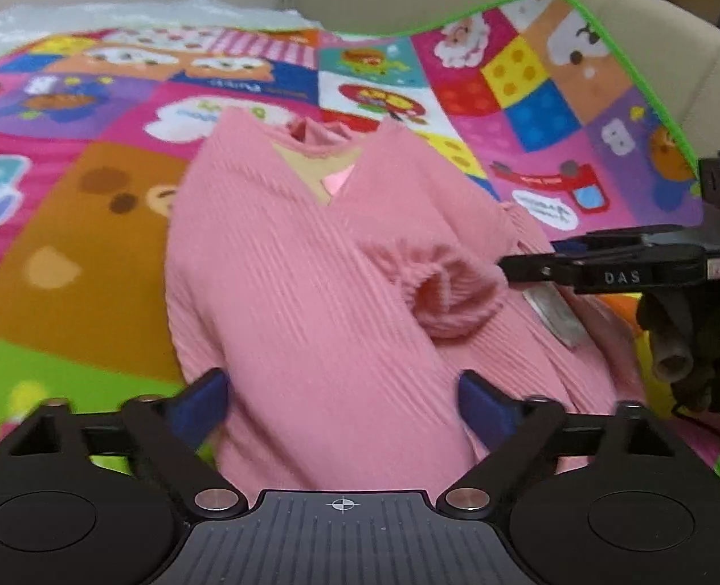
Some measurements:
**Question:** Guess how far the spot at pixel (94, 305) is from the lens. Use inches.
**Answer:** ~7.1 inches

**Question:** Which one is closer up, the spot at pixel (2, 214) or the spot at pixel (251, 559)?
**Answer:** the spot at pixel (251, 559)

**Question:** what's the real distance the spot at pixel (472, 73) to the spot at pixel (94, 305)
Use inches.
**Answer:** ~25.7 inches

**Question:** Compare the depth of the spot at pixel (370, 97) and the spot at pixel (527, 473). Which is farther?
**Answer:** the spot at pixel (370, 97)

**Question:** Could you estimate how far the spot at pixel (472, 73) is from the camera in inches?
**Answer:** ~24.3 inches

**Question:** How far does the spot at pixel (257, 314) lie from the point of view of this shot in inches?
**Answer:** ~5.7 inches

